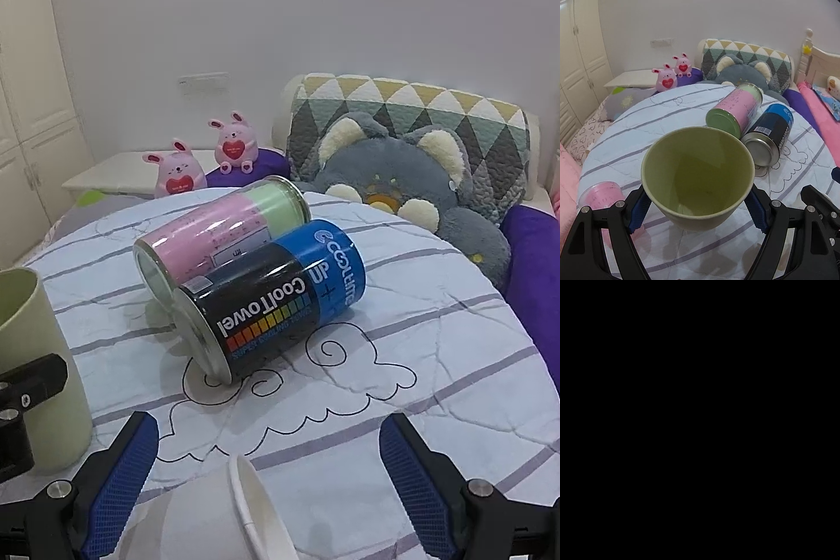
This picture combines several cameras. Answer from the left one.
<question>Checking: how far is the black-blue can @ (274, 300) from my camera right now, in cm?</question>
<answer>The black-blue can @ (274, 300) sits about 19.0 centimetres away.</answer>
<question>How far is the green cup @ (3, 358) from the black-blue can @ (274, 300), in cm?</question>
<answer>~13.7 centimetres</answer>
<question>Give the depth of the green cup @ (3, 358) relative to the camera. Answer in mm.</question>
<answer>It's 109 millimetres away.</answer>
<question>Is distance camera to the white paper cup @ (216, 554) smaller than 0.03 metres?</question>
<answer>nope</answer>
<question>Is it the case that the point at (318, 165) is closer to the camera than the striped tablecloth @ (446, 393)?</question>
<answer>nope</answer>
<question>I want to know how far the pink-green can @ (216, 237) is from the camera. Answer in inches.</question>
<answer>It's about 9.5 inches away.</answer>
